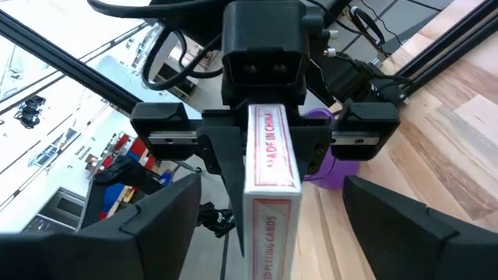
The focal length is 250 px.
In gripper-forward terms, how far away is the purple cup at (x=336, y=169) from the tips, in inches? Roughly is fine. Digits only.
14
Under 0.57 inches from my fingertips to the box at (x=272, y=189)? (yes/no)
no
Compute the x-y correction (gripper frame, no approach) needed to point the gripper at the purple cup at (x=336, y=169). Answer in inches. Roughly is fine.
6 to the right, 7 down
